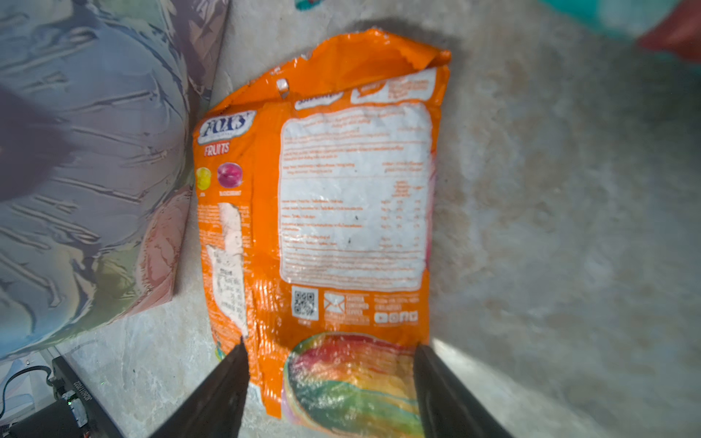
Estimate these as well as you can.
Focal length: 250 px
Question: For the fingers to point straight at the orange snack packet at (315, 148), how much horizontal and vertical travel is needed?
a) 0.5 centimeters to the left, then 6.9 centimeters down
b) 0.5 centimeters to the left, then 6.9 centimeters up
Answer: b)

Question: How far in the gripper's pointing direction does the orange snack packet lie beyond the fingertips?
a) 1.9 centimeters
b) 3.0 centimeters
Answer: b)

